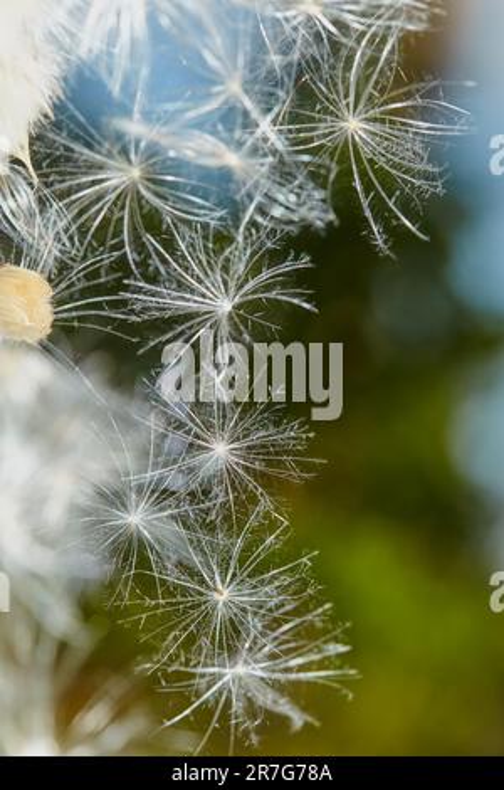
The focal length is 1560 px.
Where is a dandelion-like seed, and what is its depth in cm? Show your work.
Pixel: (378, 131)
Endpoints: (348, 47), (424, 239)
Apparent size = √((424 − 348)² + (239 − 47)²) = 206 px
Real size ≈ 1.5 cm
Depth = focal length × real size / apparent size = 1560 × 1.5 / 206 = 11.4 cm
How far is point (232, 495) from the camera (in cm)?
11.7
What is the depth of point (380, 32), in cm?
11.2
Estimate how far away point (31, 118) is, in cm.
10.5
